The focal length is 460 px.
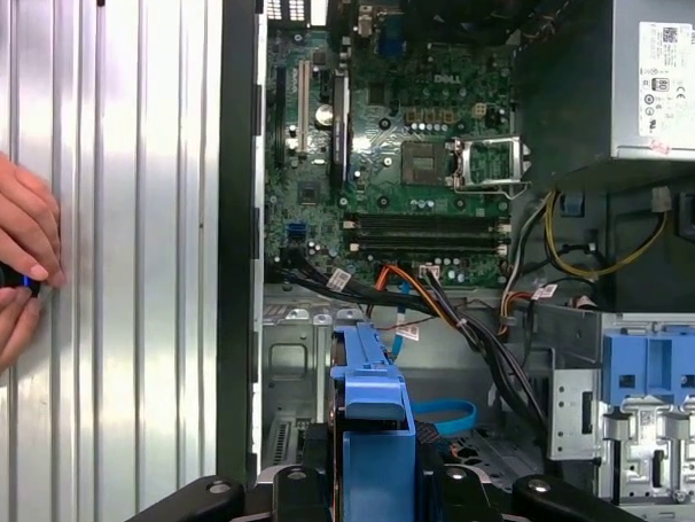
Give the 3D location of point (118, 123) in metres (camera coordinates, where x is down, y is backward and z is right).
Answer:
(-0.134, -0.439, -0.223)

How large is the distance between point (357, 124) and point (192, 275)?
21.7 cm

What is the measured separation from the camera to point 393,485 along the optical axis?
5.12 inches

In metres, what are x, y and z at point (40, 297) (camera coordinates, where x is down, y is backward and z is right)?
(0.035, -0.424, -0.292)

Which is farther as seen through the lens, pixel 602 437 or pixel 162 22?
pixel 162 22

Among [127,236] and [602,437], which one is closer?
[602,437]

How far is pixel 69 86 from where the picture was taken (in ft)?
1.430

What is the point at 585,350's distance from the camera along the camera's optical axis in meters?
0.322

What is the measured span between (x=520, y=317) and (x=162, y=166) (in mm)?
371

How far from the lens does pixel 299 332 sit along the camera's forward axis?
445 millimetres

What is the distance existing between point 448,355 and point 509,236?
0.133 metres

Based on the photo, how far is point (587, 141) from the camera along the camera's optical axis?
13.25 inches

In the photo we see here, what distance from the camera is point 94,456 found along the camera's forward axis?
0.431 metres

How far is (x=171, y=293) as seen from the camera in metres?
0.440

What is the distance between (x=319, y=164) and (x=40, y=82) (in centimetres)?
28.3

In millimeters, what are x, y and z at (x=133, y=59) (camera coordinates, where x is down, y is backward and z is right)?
(-198, -442, -210)

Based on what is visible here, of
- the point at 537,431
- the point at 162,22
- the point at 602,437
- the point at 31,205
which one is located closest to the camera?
the point at 602,437

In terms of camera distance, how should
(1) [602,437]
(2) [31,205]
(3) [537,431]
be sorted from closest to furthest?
(1) [602,437] < (3) [537,431] < (2) [31,205]

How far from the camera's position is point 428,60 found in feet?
1.458

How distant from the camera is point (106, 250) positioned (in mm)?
436

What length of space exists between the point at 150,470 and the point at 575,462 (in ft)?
1.241

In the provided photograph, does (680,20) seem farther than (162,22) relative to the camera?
No

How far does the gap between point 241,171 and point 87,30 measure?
0.303 meters
